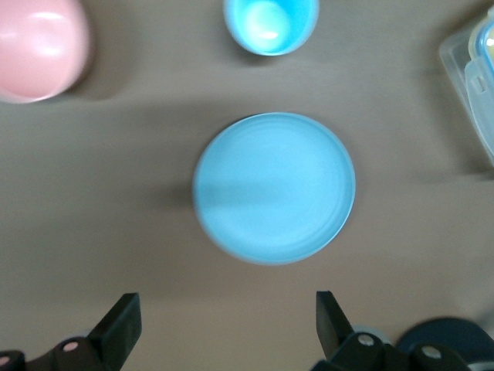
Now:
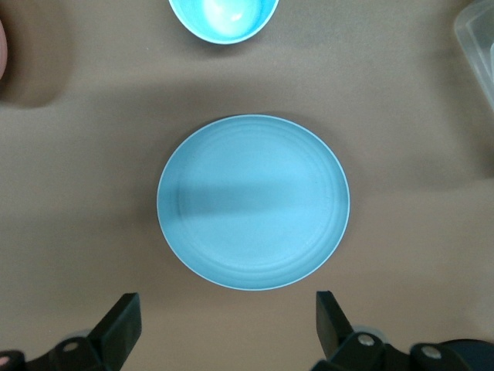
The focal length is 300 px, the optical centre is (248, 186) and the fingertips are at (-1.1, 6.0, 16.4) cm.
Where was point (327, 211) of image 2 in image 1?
[335, 197]
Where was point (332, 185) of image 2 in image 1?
[340, 175]
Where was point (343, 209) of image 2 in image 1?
[348, 196]
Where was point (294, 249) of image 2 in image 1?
[305, 229]
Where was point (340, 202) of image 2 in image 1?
[346, 189]
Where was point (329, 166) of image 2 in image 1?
[338, 159]
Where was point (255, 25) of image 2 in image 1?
[287, 44]
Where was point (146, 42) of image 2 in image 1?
[197, 51]
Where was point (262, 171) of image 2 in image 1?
[282, 162]
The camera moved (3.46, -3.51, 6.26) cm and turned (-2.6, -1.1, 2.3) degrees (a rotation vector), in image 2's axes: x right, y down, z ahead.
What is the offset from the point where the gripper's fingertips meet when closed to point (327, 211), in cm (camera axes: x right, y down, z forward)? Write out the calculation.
Same point in image 1: (335, 197)
Lens distortion: small
Without the rotation = (335, 197) rotated by (2.6, 1.1, -2.3) degrees = (341, 180)
Shift in y = 180 − 211 = -31 px
Pixels from centre = 180 − 186 = -6 px
Depth = (focal length × move down − pixels from centre × move ahead) ÷ shift = (300 × (-3.51) − (-6) × 6.26) ÷ (-31) = (-1053 − (-37.56)) ÷ (-31) = -1015.44 ÷ (-31) = 32.8 cm
Right of the camera = (x − centre x) × depth ÷ focal length = (327 − 248) × 32.8 ÷ 300 = 8.6 cm
Down from the camera = (y − centre y) × depth ÷ focal length = (211 − 186) × 32.8 ÷ 300 = 2.7 cm
Offset = (right, down, depth) − fingertips = (8.6, 2.7, 32.8) − (-1.1, 6.0, 16.4) = (9.7, -3.3, 16.4) cm
Is that point where the fingertips would close? no
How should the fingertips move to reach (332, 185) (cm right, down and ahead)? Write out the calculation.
Same point in image 1: (340, 175)
Lens distortion: small
Without the rotation = (340, 175) rotated by (2.6, 1.1, -2.3) degrees = (346, 157)
Shift in y = 157 − 185 = -28 px
Pixels from centre = 157 − 186 = -29 px
Depth = (focal length × move down − pixels from centre × move ahead) ÷ shift = (300 × (-3.51) − (-29) × 6.26) ÷ (-28) = (-1053 − (-181.54)) ÷ (-28) = -871.46 ÷ (-28) = 31.1 cm
Right of the camera = (x − centre x) × depth ÷ focal length = (332 − 248) × 31.1 ÷ 300 = 8.7 cm
Down from the camera = (y − centre y) × depth ÷ focal length = (185 − 186) × 31.1 ÷ 300 = -0.1 cm
Offset = (right, down, depth) − fingertips = (8.7, -0.1, 31.1) − (-1.1, 6.0, 16.4) = (9.8, -6.1, 14.7) cm
Is that point where the fingertips would close? no
